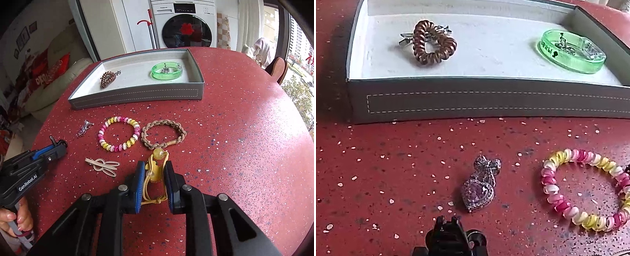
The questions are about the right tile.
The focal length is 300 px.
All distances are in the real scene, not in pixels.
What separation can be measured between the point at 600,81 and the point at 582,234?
0.189 m

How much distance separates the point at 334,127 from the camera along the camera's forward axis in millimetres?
194

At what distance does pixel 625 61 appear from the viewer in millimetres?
313

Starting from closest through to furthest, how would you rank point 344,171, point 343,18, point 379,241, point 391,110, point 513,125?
1. point 379,241
2. point 344,171
3. point 391,110
4. point 513,125
5. point 343,18

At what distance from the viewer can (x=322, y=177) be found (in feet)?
0.531

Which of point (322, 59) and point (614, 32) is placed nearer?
point (322, 59)

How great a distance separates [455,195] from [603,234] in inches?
3.70

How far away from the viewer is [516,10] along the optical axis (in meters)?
0.382

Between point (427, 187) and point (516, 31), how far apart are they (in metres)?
0.247

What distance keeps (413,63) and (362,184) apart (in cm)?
13.4

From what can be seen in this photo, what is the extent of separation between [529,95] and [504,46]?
0.115 metres

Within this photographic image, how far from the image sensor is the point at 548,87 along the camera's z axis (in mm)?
213

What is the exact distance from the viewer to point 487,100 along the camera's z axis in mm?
209

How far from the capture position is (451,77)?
0.189 metres

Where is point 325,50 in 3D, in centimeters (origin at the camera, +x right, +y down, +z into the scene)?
(-14.8, -8.6, 27.5)

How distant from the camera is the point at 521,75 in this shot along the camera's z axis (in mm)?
268

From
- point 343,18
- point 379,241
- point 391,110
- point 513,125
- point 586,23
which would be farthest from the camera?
point 586,23

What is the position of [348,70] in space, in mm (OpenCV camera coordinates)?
(-82, -41, 185)

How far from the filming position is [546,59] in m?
0.303

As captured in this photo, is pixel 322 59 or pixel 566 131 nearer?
pixel 566 131

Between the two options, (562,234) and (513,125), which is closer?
(562,234)

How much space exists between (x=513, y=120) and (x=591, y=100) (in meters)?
0.070

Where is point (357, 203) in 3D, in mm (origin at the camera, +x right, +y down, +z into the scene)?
(-64, 41, 152)
